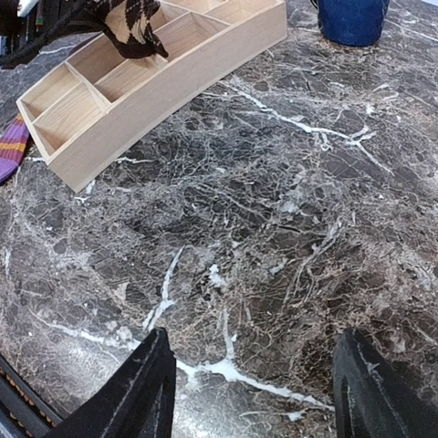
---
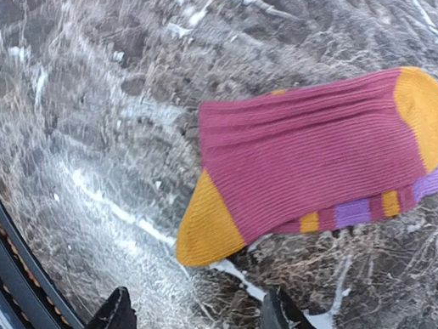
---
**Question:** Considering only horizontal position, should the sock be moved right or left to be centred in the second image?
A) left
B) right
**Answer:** A) left

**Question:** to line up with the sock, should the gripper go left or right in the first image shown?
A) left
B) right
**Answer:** A) left

